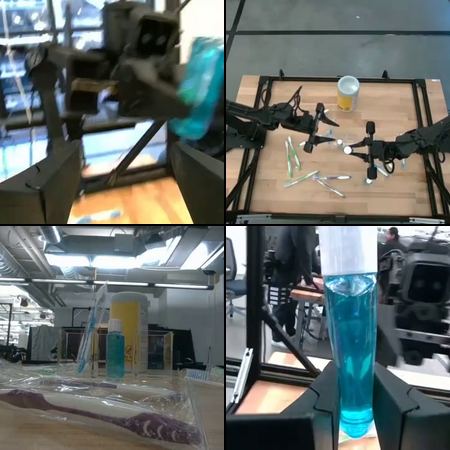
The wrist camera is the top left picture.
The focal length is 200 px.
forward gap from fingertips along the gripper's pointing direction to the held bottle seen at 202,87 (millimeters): 37
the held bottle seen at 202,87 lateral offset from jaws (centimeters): right 5.4
